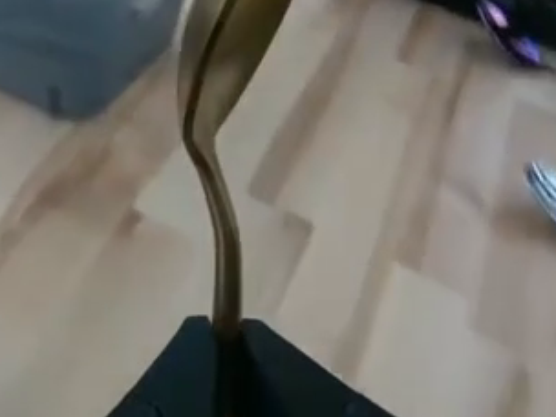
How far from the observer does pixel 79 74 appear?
304 millimetres

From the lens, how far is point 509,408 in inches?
11.13

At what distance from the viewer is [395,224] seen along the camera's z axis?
34.1cm

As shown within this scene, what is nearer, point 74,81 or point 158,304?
point 158,304

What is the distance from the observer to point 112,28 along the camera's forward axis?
0.294m

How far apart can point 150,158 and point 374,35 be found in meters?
0.222

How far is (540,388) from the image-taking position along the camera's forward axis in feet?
0.969

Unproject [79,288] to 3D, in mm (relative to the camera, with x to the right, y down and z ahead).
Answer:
(-90, 36, 258)

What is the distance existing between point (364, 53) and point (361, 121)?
7.7 cm

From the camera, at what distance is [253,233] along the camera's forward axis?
30.8 centimetres

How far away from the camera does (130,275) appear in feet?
0.888

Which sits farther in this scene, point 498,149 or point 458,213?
point 498,149

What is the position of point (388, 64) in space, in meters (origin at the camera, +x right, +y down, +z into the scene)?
(0.075, -0.101, 0.444)

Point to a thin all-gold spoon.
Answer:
(225,106)

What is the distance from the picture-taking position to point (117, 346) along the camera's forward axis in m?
0.245

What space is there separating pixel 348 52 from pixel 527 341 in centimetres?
23.1

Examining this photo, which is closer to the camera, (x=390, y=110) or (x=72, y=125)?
(x=72, y=125)

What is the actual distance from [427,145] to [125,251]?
8.25 inches
